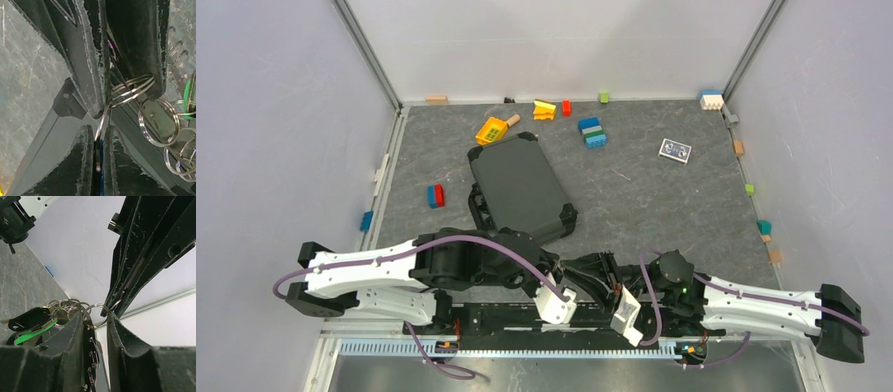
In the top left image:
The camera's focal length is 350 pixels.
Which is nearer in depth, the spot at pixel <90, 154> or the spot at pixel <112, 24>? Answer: the spot at pixel <90, 154>
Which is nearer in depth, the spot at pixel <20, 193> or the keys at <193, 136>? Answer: the keys at <193, 136>
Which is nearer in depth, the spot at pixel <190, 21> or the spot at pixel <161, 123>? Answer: the spot at pixel <161, 123>
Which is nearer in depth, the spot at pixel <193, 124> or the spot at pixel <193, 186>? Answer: the spot at pixel <193, 124>
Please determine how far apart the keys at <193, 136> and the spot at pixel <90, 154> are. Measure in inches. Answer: about 2.6 inches
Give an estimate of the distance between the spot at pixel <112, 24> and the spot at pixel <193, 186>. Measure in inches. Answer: about 9.8 inches
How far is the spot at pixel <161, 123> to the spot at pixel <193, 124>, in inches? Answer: about 0.8 inches
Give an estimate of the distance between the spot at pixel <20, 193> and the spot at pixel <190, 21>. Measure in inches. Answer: about 13.0 inches
